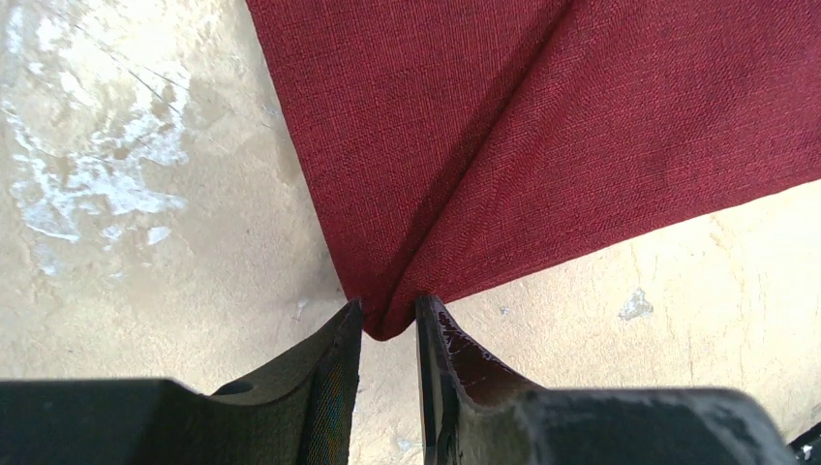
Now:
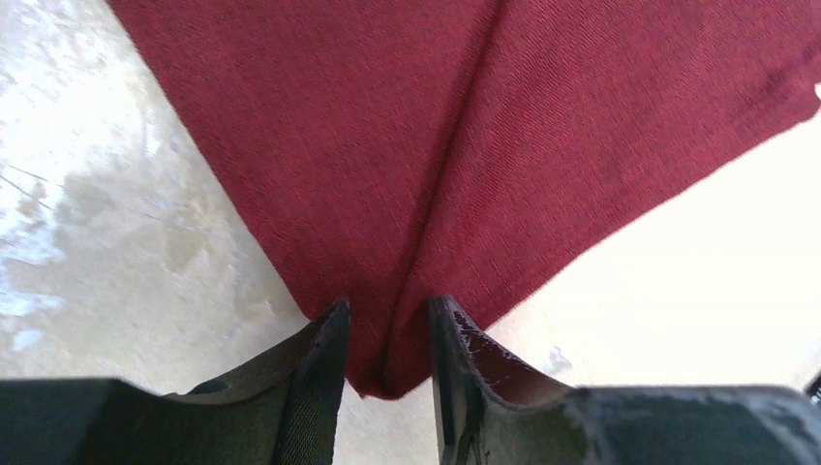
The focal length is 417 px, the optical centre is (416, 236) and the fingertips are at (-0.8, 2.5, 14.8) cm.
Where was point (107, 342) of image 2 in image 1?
[224, 245]
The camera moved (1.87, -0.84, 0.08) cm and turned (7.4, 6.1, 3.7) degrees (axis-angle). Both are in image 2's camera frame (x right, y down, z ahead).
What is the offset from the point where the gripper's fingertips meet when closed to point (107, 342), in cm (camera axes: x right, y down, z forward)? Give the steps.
In image 1: (224, 245)
Lens distortion: small
Without the rotation = (224, 245) rotated by (-7.4, -6.1, -3.7) degrees = (167, 316)
Parallax in x = 167 - 107 = 60 px
Pixels from centre = 167 - 416 = -249 px
Depth = (focal length * move right - pixels from centre * move ahead) / parallax = (417 * 1.87 - (-249) * 0.08) / 60 = (779.79 - (-19.92)) / 60 = 799.71 / 60 = 13.3 cm
Right of the camera = (x - centre x) * depth / focal length = (107 - 416) * 13.3 / 417 = -9.9 cm
Down from the camera = (y - centre y) * depth / focal length = (342 - 236) * 13.3 / 417 = 3.4 cm
Offset = (right, down, depth) - fingertips = (-9.9, 3.4, 13.3) - (-0.8, 2.5, 14.8) = (-9.1, 0.9, -1.5) cm
Would closing now pinch that exact spot? no
